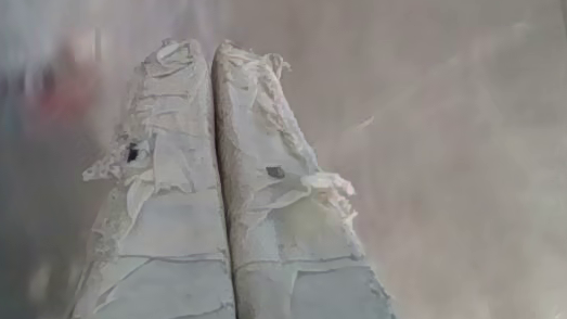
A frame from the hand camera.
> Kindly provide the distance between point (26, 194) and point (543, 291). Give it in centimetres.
My estimate is 51.8 centimetres.
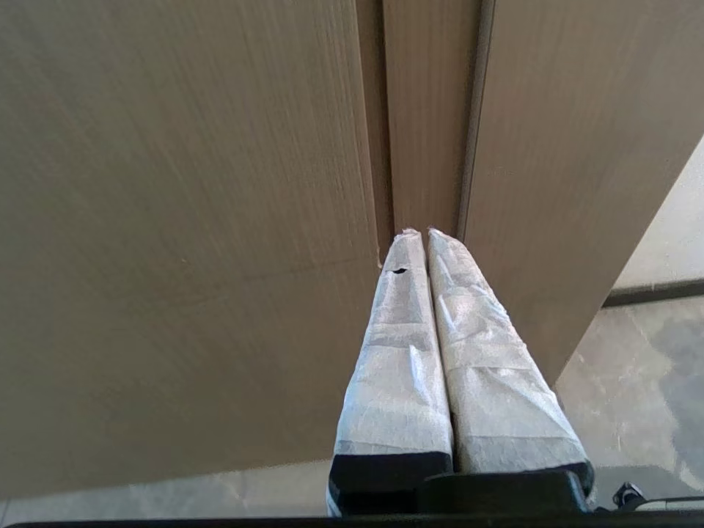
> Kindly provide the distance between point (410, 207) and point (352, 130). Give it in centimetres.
My estimate is 15.0 centimetres.
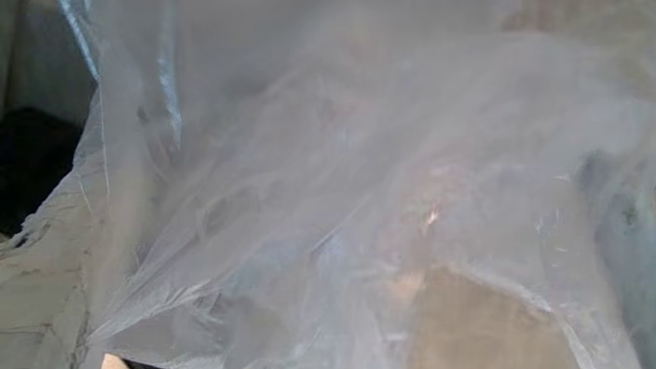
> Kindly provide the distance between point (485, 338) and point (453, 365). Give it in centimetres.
My estimate is 5.1 centimetres.
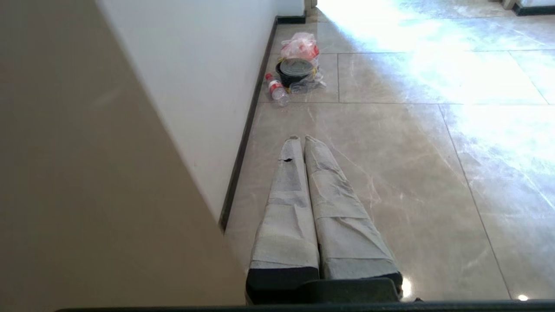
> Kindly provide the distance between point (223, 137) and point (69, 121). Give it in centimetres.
My estimate is 72.6 centimetres.
